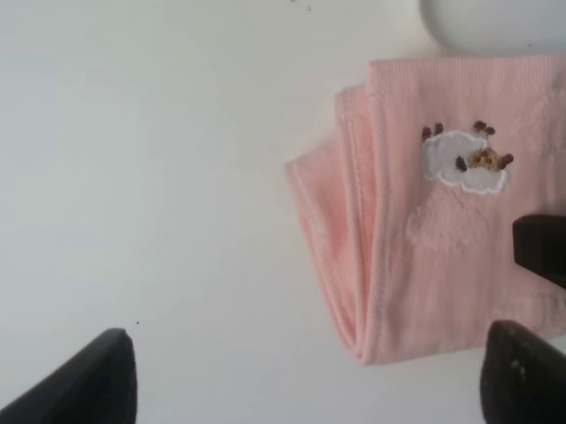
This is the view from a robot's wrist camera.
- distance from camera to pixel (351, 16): 0.264 m
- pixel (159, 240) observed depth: 0.292 m
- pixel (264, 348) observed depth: 0.297 m
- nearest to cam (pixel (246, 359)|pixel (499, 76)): pixel (499, 76)
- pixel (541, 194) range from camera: 0.257 m
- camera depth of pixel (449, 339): 0.269 m
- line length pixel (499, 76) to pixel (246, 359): 0.195 m
